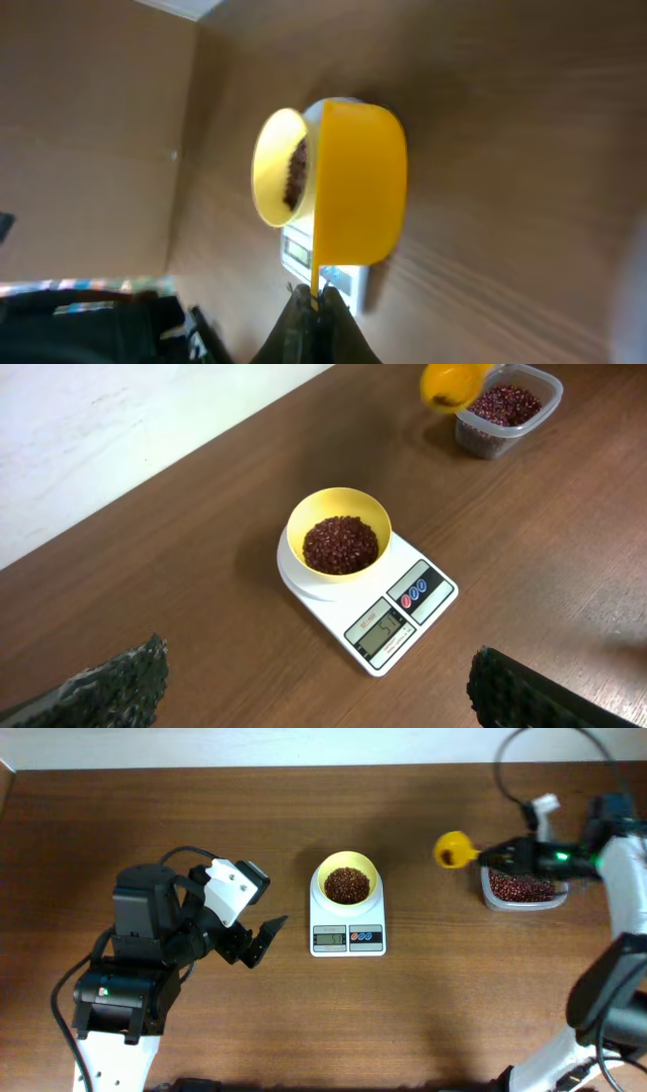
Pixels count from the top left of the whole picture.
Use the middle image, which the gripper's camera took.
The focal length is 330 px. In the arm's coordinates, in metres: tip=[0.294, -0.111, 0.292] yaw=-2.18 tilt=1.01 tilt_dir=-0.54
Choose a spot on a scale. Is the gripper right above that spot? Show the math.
Scale: at (379, 616)
Spot straight below the gripper: (351, 723)
Gap right in the image ≈ 0.038 m
Gap up in the image ≈ 0.112 m
Image right, in the arm's axes = (cos(yaw), sin(yaw)) = (cos(-2.18), sin(-2.18)) = (-0.572, -0.820)
Image up, in the arm's axes = (-sin(yaw), cos(yaw)) = (0.820, -0.572)
Move = gap right * image right + gap up * image up = 0.038 * (-0.572, -0.820) + 0.112 * (0.820, -0.572) = (0.070, -0.095) m
Goal = tip + move = (0.294, -0.111) + (0.070, -0.095) = (0.364, -0.206) m
Distance to move = sqrt(0.070^2 + (-0.095)^2) = 0.118 m
Lined up (within 0.02 m)? 0.118 >= 0.02, so no
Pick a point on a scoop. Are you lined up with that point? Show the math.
Scoop: at (452, 384)
Spot straight below the gripper: (351, 723)
Gap right in the image ≈ 0.131 m
Gap up in the image ≈ 0.334 m
Image right, in the arm's axes = (cos(yaw), sin(yaw)) = (cos(-2.18), sin(-2.18)) = (-0.572, -0.820)
Image up, in the arm's axes = (-sin(yaw), cos(yaw)) = (0.820, -0.572)
Move = gap right * image right + gap up * image up = 0.131 * (-0.572, -0.820) + 0.334 * (0.820, -0.572) = (0.199, -0.298) m
Goal = tip + move = (0.294, -0.111) + (0.199, -0.298) = (0.493, -0.409) m
Distance to move = sqrt(0.199^2 + (-0.298)^2) = 0.358 m
Lined up (within 0.02 m)? 0.358 >= 0.02, so no
